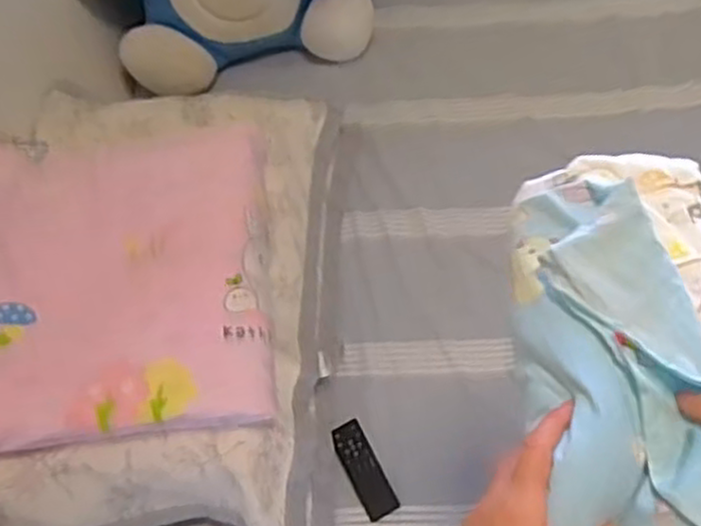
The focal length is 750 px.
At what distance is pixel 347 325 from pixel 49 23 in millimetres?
593

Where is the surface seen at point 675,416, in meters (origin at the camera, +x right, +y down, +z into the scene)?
(0.191, 0.091, 0.410)

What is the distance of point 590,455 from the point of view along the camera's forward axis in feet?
1.30

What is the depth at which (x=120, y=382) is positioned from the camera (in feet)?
2.91

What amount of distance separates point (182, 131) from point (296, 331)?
303 mm

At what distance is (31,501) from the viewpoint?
91.3 centimetres

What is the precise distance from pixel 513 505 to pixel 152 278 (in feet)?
2.14

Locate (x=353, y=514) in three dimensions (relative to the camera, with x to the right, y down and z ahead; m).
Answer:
(0.009, 0.318, 0.959)

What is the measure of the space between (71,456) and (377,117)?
705 mm

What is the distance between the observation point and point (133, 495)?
92.7 cm

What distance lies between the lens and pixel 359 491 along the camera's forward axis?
0.97 metres

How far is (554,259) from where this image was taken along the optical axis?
0.45 metres

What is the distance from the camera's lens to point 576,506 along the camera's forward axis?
390 millimetres

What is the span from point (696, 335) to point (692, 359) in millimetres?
18

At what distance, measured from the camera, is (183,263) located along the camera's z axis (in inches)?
37.65

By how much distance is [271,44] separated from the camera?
138.5 cm

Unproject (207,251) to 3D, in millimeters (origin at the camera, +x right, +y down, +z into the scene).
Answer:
(-155, -11, 954)

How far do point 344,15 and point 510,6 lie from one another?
29.3 cm
